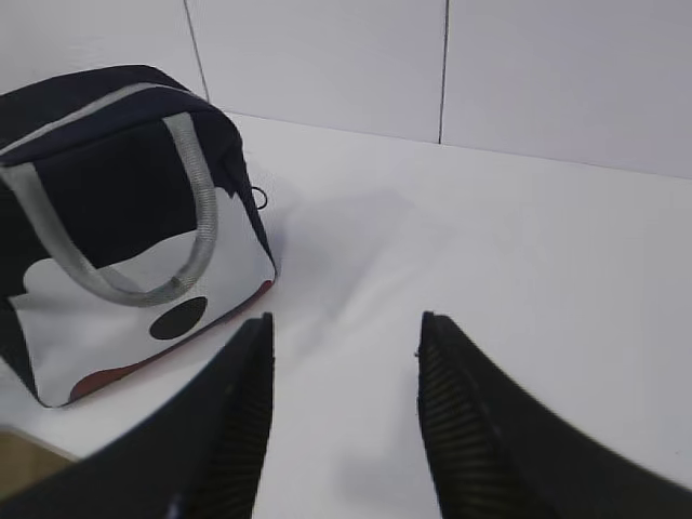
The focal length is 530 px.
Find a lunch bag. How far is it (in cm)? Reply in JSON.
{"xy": [118, 204], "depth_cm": 38.0}
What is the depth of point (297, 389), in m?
0.443
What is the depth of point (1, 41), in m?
1.028
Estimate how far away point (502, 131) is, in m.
0.711
